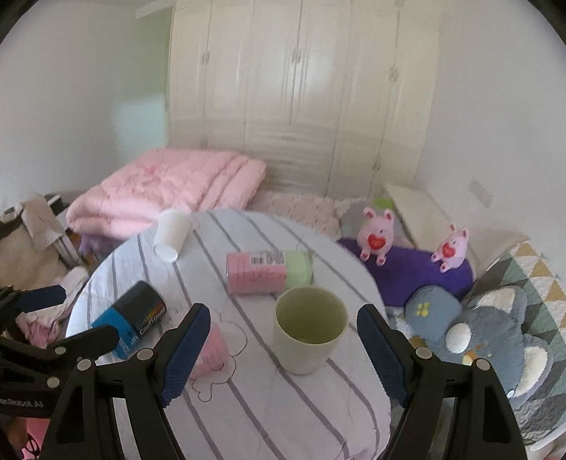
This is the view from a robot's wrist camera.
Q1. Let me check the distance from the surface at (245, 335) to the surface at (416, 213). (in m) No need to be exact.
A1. About 1.3 m.

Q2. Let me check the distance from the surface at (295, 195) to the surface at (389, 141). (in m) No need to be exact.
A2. About 1.0 m.

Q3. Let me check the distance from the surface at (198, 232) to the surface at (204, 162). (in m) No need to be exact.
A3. About 1.1 m.

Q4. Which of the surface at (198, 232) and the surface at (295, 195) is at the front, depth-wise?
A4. The surface at (198, 232).

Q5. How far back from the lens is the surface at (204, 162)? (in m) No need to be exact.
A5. About 1.4 m.

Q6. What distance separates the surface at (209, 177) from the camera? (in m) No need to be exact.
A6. About 1.2 m.

